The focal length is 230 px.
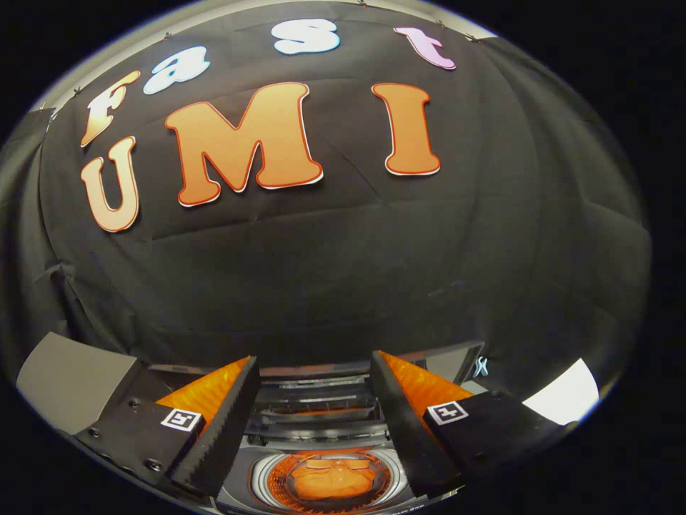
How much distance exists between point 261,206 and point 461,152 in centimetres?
59.4

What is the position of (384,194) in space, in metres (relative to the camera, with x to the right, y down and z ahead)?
(0.112, -0.188, 0.585)

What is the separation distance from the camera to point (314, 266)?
2.085ft

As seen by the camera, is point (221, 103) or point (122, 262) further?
point (122, 262)

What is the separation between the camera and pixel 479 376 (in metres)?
1.013

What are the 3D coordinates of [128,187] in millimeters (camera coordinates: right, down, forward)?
(-607, -252, 433)

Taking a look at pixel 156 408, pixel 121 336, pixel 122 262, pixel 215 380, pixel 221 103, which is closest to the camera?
pixel 156 408

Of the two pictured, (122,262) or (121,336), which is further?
(121,336)

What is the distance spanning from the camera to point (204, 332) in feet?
2.239

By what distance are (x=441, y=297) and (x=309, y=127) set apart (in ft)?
2.342

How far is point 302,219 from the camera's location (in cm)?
58.0

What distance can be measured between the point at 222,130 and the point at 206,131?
0.150 ft

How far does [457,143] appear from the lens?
21.40 inches

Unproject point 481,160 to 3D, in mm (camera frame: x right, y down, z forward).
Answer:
(440, -343, 572)

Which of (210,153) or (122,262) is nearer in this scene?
(210,153)

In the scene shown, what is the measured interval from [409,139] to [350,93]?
0.673ft

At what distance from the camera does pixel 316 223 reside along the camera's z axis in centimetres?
58.9

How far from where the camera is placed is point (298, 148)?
497 mm

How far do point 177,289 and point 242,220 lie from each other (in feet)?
1.150

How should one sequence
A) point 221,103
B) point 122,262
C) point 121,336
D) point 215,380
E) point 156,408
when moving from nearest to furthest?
point 156,408 → point 215,380 → point 221,103 → point 122,262 → point 121,336

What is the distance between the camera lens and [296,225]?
58.3cm

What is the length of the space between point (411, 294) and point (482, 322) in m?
0.459

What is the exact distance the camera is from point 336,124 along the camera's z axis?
0.486m
